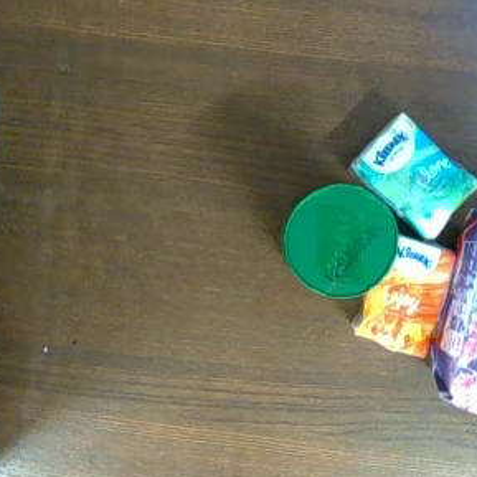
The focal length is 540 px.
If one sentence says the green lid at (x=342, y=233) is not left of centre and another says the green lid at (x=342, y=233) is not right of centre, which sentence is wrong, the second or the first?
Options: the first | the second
the second
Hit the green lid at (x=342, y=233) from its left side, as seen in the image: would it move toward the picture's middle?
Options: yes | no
no
